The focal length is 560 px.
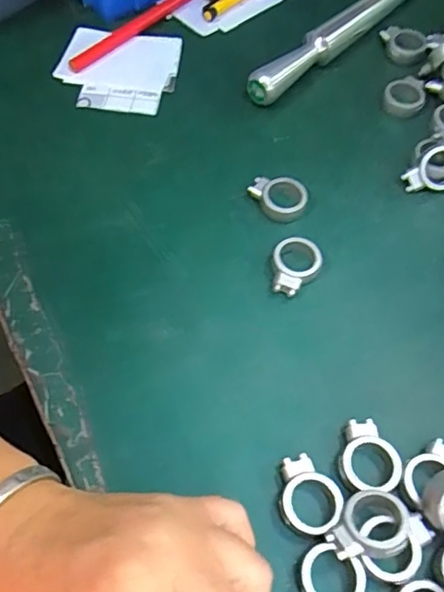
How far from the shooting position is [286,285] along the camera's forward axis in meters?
0.299

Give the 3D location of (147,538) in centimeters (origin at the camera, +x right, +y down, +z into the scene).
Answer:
(-2.5, 8.2, 18.8)

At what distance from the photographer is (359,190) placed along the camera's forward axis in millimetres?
343

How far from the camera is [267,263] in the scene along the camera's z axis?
1.023 ft

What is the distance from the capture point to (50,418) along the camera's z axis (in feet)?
0.872

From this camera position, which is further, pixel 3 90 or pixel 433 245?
pixel 3 90

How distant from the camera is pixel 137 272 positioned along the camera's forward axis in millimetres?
306

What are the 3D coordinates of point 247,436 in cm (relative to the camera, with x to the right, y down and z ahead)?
(1.2, 6.6, 26.5)

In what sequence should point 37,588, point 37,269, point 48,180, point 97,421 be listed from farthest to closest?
point 48,180 → point 37,269 → point 97,421 → point 37,588

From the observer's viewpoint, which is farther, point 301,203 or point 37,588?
point 301,203

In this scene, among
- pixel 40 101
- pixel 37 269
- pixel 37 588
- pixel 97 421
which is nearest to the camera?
pixel 37 588

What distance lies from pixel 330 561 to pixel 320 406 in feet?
0.221

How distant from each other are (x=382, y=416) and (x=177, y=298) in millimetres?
118

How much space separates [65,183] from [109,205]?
3.4 centimetres

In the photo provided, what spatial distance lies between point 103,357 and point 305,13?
0.300 meters

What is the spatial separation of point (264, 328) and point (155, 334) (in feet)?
0.189

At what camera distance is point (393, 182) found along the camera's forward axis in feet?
1.132

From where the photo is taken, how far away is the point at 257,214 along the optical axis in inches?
12.94

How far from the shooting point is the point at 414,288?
30.7cm

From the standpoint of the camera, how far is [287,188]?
328mm

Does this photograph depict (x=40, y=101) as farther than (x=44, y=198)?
Yes

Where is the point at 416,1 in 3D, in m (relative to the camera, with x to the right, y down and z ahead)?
(0.144, -0.218, 0.421)

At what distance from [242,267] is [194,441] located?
0.329ft
